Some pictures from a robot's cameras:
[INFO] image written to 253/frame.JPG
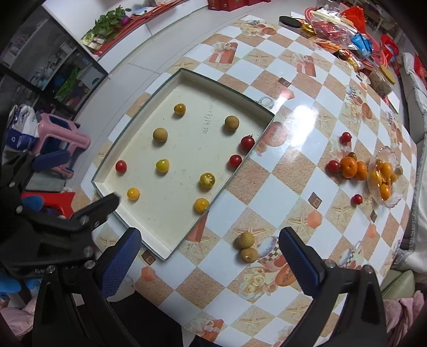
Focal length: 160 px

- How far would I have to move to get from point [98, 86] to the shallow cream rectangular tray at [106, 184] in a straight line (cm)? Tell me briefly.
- Around 136.1 cm, point to point.
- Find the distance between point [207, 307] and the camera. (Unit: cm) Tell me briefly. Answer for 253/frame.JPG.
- About 23.5 cm.
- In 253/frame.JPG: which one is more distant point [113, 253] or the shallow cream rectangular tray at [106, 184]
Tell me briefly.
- The more distant is the shallow cream rectangular tray at [106, 184].
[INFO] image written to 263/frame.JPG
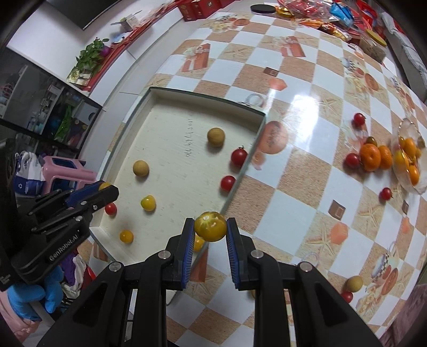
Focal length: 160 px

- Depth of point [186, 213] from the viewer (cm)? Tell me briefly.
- About 22.2 cm.
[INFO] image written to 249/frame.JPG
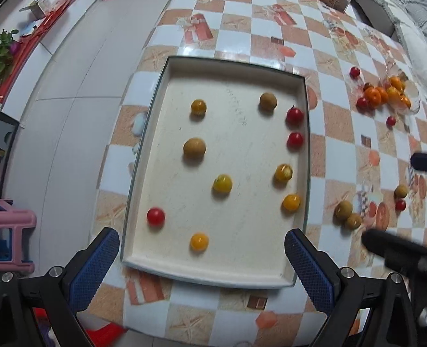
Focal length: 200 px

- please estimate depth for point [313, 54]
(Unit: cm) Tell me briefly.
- Somewhere near 30.6 cm.
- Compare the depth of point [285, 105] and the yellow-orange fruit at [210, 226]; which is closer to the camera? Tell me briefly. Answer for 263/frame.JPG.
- Should be the yellow-orange fruit at [210, 226].
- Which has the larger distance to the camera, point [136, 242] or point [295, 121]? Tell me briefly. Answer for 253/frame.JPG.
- I think point [295, 121].
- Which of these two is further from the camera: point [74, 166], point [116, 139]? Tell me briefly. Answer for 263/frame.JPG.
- Point [74, 166], it's more distant.
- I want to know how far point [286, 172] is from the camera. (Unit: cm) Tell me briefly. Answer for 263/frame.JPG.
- I'd say 19.7 cm.
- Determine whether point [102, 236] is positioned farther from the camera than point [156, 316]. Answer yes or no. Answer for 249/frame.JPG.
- No.
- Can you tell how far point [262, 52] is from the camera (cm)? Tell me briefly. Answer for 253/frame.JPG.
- Its depth is about 29.2 cm.
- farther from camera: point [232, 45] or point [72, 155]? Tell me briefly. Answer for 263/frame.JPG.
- Point [72, 155] is further.
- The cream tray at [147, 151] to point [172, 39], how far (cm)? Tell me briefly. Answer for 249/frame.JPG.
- My estimate is 22.5 cm.
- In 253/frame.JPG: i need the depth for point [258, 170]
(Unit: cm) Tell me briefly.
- Roughly 25.9 cm from the viewpoint.
